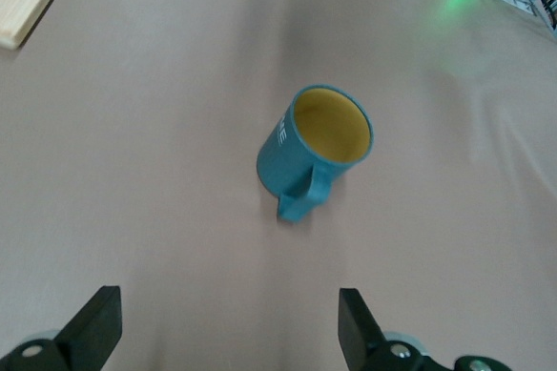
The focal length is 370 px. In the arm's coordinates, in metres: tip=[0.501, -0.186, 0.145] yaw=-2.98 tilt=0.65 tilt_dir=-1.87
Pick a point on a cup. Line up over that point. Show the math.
Cup: pixel (322, 135)
Where the gripper would land: (182, 317)
Error right in the image ≈ 0.118 m
Error up in the image ≈ 0.161 m
Image right, in the arm's axes = (cos(yaw), sin(yaw)) = (cos(-2.98), sin(-2.98)) = (-0.987, -0.161)
Image up, in the arm's axes = (-sin(yaw), cos(yaw)) = (0.161, -0.987)
Move = error right × image right + error up × image up = 0.118 × (-0.987, -0.161) + 0.161 × (0.161, -0.987) = (-0.091, -0.178) m
New position = tip + move = (0.501, -0.186) + (-0.091, -0.178) = (0.410, -0.364) m
Distance to move = √((-0.091)² + (-0.178)²) = 0.200 m
Already lined up (within 0.02 m)? 0.200 ≥ 0.02, so no
